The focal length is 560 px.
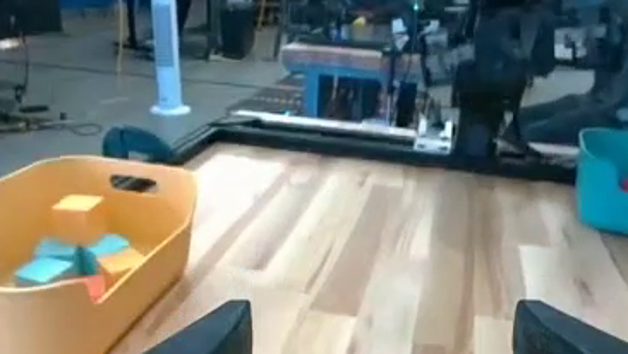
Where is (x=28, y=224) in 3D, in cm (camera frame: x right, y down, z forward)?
(-22.9, 3.9, 45.5)

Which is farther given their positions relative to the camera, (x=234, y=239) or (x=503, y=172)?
(x=503, y=172)

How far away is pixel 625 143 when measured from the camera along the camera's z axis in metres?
0.651

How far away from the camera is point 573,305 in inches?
17.26

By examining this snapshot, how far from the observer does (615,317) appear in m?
0.423

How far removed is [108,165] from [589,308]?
418mm

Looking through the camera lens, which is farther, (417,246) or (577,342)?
(417,246)

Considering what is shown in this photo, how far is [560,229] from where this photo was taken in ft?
1.892

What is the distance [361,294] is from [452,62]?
272 millimetres

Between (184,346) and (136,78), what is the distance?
196.06 inches

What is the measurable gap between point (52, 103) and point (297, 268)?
156.66 inches

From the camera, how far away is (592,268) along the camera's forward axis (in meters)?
0.497

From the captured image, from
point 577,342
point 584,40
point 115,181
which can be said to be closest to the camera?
point 577,342

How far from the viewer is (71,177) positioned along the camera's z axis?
1.590ft

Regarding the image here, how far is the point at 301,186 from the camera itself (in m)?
0.664

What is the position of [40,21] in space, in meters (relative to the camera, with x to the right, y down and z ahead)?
(-2.216, -1.249, 4.739)

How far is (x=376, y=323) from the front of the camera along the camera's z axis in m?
0.408

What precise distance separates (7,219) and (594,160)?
21.30 inches

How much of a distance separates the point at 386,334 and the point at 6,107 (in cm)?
404.2

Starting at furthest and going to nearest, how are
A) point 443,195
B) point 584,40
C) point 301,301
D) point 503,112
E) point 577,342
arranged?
point 503,112 → point 443,195 → point 584,40 → point 301,301 → point 577,342

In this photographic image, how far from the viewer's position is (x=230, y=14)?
523.4cm

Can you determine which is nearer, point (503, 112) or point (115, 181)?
point (115, 181)

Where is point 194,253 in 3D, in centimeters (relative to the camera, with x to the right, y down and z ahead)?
(-10.7, 6.9, 50.2)
